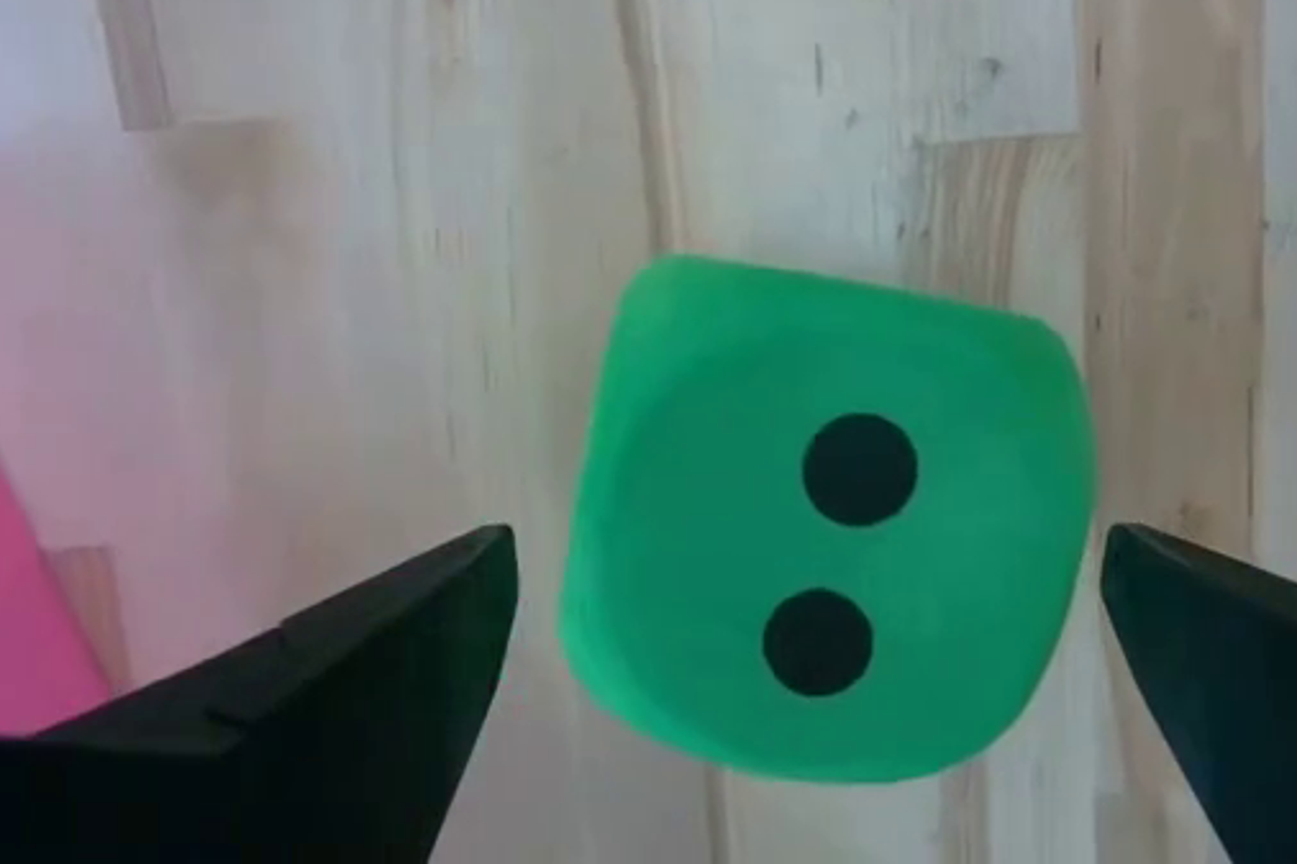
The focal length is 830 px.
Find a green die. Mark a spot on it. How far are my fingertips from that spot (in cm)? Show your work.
Where the fingertips would meet: at (816, 555), depth ~ 11.0 cm
Green die: at (831, 516), depth ~ 12.1 cm
Ahead = object depth - fingertip depth = 12.1 - 11.0 = 1.1 cm
Right of the fingertips ~ 0.3 cm
Down from the fingertips ~ -0.4 cm
Distance = sqrt(ahead**2 + right**2 + down**2) = sqrt(1.1**2 + 0.3**2 + (-0.4)**2) = 1.2 cm
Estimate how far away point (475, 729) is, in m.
0.093
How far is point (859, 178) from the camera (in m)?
0.192
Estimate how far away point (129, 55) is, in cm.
18.6
